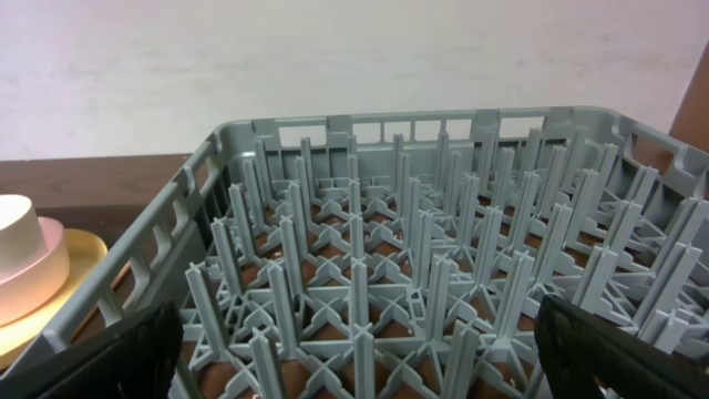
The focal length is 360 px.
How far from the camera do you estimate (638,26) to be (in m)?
0.524

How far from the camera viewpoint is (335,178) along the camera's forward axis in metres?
0.481

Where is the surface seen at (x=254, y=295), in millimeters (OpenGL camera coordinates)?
(-83, -83, -307)

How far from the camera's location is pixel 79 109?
1.929ft

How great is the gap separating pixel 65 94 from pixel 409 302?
0.633m

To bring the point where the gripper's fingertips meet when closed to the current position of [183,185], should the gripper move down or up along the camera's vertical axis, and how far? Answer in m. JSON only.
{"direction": "up", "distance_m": 0.046}

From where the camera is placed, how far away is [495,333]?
0.264m

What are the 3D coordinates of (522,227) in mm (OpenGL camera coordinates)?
(168, -29, -351)

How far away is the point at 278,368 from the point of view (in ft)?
0.664

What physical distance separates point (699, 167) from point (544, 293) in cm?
22.1

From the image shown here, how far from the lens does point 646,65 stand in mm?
551

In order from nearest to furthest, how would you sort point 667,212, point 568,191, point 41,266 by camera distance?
1. point 41,266
2. point 667,212
3. point 568,191

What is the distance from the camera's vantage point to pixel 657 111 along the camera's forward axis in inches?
23.11

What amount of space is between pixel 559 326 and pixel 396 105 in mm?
528

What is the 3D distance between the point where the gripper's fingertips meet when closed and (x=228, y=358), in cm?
20.6

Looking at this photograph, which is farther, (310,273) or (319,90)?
(319,90)

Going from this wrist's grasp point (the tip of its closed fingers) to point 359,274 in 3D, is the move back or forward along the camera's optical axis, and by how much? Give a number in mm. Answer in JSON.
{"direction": "forward", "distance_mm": 173}

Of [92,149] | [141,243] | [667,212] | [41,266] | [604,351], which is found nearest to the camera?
[604,351]

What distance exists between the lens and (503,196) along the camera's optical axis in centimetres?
39.7

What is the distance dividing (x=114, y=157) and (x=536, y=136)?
2.191 ft

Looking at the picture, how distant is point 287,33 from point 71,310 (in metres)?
0.455

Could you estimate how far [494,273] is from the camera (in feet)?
1.068

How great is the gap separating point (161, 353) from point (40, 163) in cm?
71.9

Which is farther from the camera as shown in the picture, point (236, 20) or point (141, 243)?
point (236, 20)

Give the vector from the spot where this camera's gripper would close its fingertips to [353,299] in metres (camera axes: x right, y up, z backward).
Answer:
(0.002, -0.044, -0.182)

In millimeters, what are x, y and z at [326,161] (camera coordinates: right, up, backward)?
(-33, 48, -478)

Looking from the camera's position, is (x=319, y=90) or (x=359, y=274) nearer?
(x=359, y=274)
